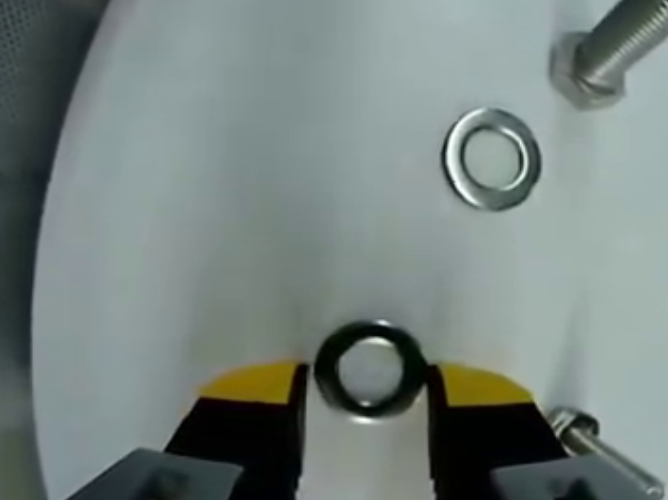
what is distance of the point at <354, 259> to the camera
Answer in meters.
0.130
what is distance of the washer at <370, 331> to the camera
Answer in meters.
0.128
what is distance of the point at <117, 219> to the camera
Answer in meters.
0.137
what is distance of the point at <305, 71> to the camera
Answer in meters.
0.134
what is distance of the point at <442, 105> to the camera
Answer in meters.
0.130
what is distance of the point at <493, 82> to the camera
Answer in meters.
0.128
